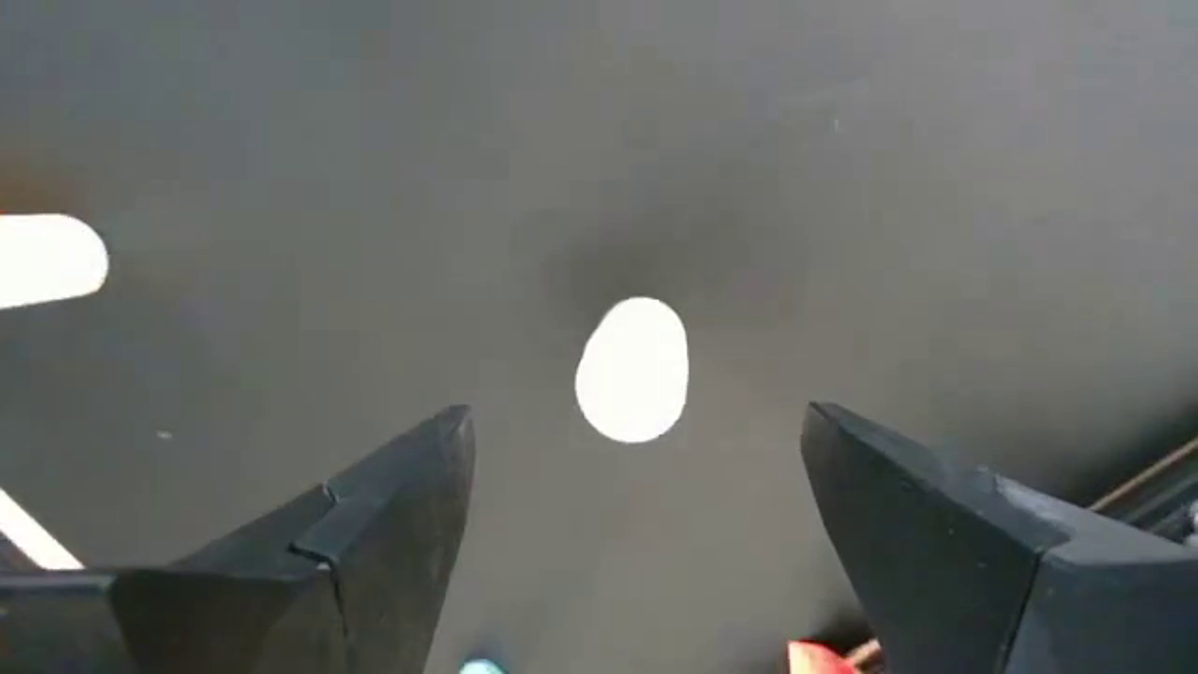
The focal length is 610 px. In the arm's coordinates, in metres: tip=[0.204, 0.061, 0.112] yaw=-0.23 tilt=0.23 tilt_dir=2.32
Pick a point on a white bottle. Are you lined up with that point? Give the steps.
White bottle: pixel (633, 371)
Going straight down, the gripper lands at: (687, 312)
Error right in the image ~ -0.012 m
Error up in the image ~ -0.006 m
Image right, in the arm's axes = (cos(yaw), sin(yaw)) = (cos(-0.23), sin(-0.23)) = (0.974, -0.228)
Image up, in the arm's axes = (-sin(yaw), cos(yaw)) = (0.228, 0.974)
Move = error right * image right + error up * image up = -0.012 * (0.974, -0.228) + (-0.006) * (0.228, 0.974) = (-0.013, -0.003) m
New position = tip + move = (0.204, 0.061) + (-0.013, -0.003) = (0.191, 0.058) m
Distance to move = sqrt((-0.013)**2 + (-0.003)**2) = 0.013 m
Lined up (within 0.02 m)? 0.013 < 0.02, so yes
